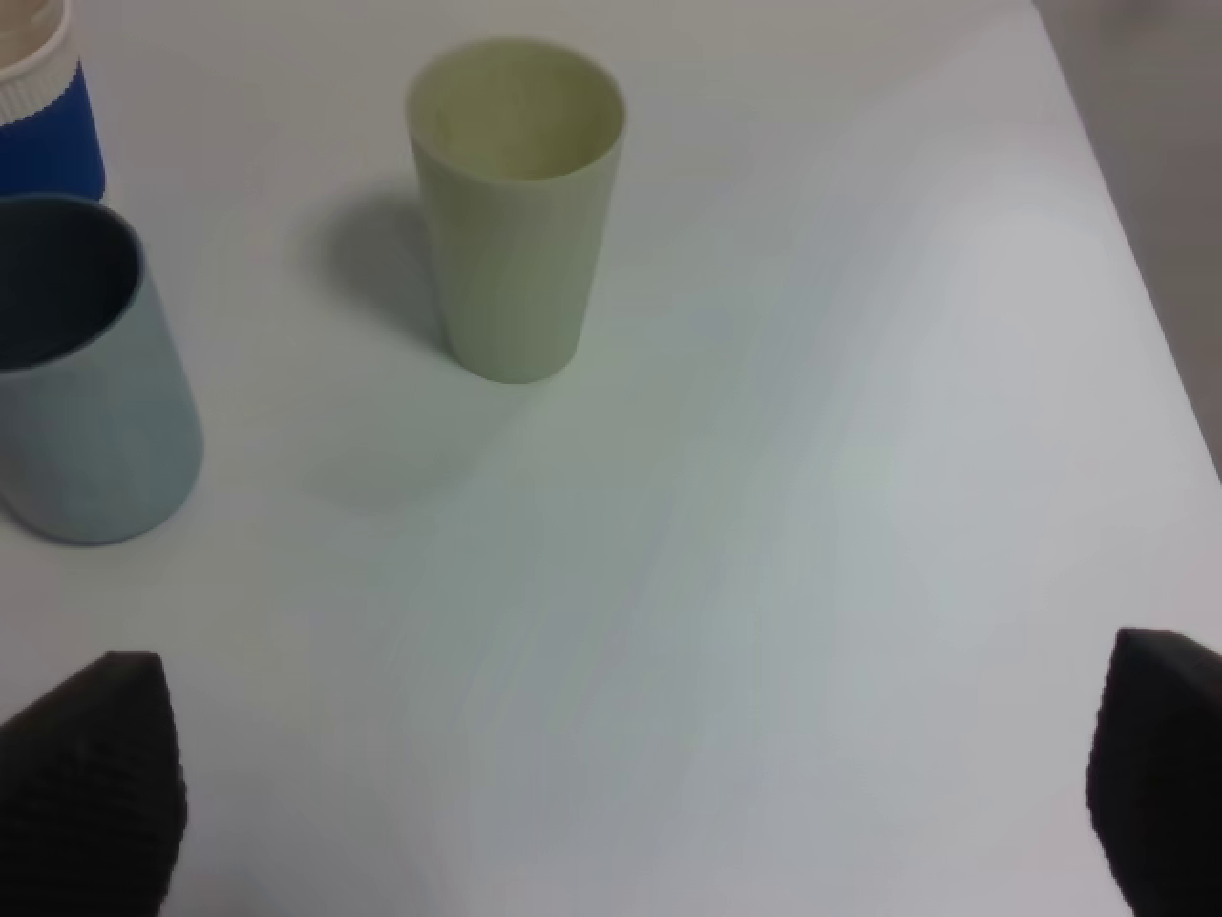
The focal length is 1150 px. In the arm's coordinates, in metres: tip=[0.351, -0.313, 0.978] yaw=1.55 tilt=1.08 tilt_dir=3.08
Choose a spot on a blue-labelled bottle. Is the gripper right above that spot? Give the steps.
Blue-labelled bottle: at (35, 111)
Spot straight below the gripper: below the image
Offset right in the image ≈ -0.197 m
Offset up in the image ≈ 0.310 m
Image right, in the arm's axes = (cos(yaw), sin(yaw)) = (cos(1.55), sin(1.55)) = (0.021, 1.000)
Image up, in the arm's axes = (-sin(yaw), cos(yaw)) = (-1.000, 0.021)
Move = offset right × image right + offset up × image up = -0.197 × (0.021, 1.000) + 0.310 × (-1.000, 0.021) = (-0.314, -0.190) m
Goal = tip + move = (0.351, -0.313) + (-0.314, -0.190) = (0.037, -0.503) m
Distance to move = √((-0.314)² + (-0.190)²) = 0.367 m
Lined up (within 0.02 m)? 0.367 ≥ 0.02, so no
